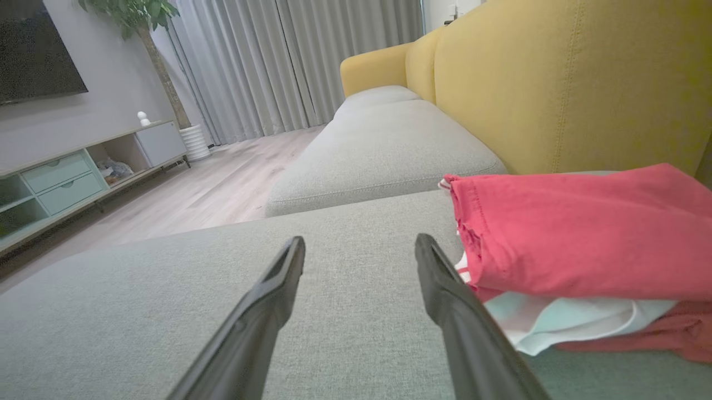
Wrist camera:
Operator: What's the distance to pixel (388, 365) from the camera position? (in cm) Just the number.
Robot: 17.6
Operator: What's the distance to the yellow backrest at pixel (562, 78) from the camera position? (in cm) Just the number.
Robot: 44.5
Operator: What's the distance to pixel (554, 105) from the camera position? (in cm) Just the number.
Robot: 47.2
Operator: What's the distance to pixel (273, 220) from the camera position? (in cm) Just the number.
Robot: 42.4
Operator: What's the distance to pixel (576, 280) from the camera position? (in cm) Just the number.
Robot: 14.3
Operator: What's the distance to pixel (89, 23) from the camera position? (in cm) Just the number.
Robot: 221.6
